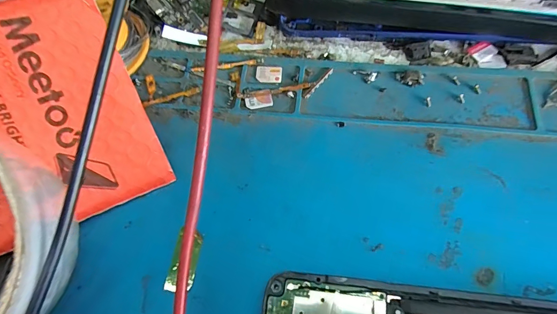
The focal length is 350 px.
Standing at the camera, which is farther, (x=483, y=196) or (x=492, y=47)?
(x=492, y=47)

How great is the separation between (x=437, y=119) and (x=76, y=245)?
0.508ft

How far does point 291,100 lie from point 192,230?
8.2 centimetres

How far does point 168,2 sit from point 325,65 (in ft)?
0.296

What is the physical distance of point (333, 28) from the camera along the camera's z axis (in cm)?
17.7

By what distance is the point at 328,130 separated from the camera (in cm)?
15.6

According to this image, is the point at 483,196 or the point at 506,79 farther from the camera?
the point at 506,79

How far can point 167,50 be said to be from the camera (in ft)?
0.589

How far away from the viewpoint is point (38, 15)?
135 millimetres

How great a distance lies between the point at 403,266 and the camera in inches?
5.13

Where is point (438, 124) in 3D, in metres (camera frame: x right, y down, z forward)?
(0.070, -0.014, 0.153)

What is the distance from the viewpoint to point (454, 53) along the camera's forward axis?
17.0 centimetres

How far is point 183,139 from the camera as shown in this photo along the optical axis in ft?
0.519

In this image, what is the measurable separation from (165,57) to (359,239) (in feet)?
0.416

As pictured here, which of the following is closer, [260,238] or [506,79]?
[260,238]

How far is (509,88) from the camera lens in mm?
159

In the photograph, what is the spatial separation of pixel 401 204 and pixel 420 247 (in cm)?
1.8

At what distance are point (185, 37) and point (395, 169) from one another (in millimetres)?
121

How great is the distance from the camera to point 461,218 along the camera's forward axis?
0.137 metres

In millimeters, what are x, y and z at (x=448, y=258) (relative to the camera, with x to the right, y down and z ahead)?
(63, 38, 131)

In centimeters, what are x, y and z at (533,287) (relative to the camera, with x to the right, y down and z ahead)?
(9.0, 4.6, 12.5)
